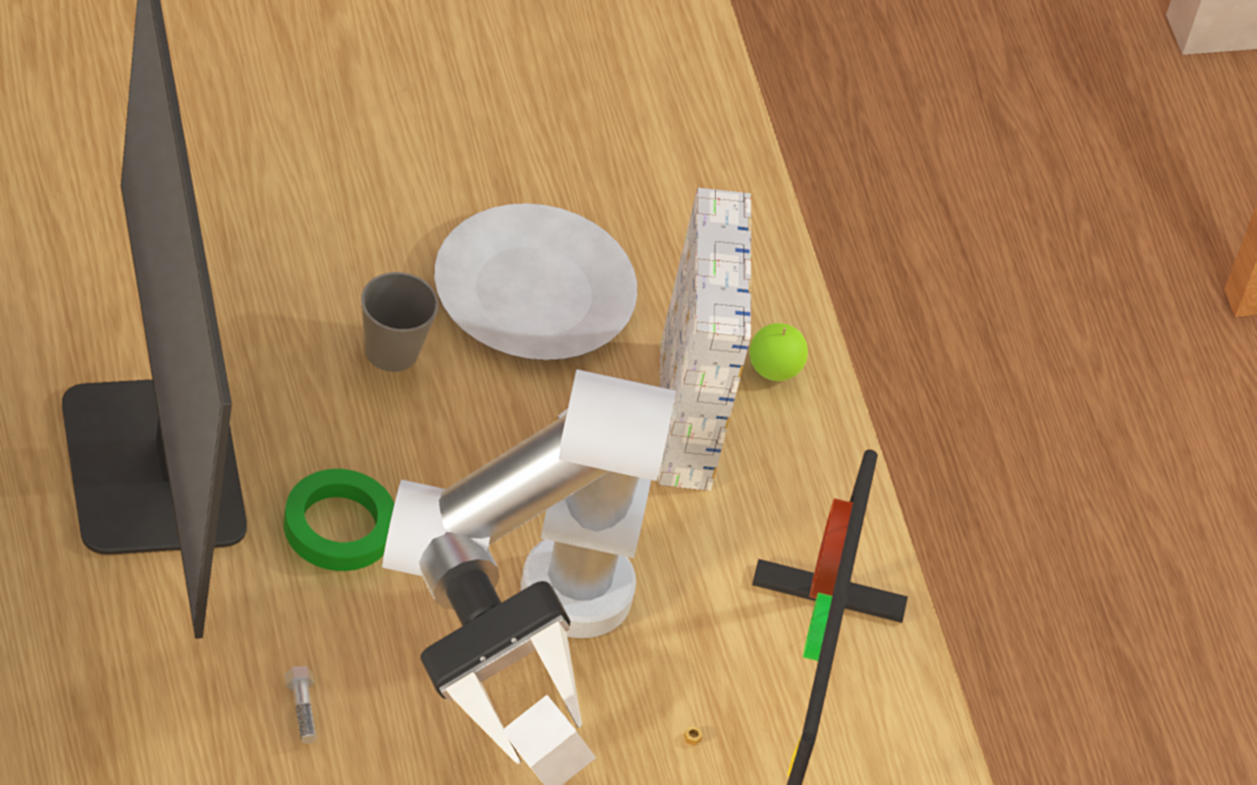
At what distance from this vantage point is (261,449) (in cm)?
474.3

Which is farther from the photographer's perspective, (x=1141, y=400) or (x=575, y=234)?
(x=1141, y=400)

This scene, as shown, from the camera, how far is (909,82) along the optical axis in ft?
20.18

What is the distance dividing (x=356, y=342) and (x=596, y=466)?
0.64 metres

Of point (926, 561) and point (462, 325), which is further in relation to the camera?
point (926, 561)

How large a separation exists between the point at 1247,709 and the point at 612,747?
125.7 centimetres

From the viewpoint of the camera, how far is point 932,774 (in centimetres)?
460.5

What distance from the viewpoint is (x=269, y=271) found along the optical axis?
489.8 cm

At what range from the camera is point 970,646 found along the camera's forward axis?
5.56 metres

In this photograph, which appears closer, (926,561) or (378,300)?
(378,300)

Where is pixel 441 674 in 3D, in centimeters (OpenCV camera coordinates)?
(-17.5, 26.4, 427.7)

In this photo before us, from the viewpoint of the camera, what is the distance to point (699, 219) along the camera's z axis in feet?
15.38

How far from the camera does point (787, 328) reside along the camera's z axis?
4.88 meters

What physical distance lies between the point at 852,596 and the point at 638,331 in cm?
40.7

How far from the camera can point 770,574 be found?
4721 millimetres

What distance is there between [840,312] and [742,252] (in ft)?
3.99

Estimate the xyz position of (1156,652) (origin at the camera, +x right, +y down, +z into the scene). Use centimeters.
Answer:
(64.7, 31.8, 559.8)
